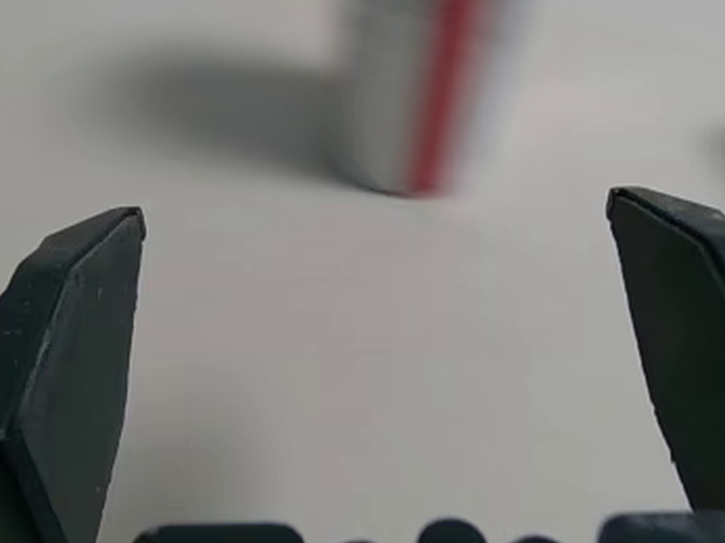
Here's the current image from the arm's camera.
Given 23 in, is point (x=333, y=128) nearer the camera than that? Return a boolean.
=> True
Let me know whether point (x=709, y=385) is farther from the camera than 2 in. Return a boolean.
=> True
How far away from the viewer does point (x=95, y=372) sit? (in inches) Number only.
=> 3.9
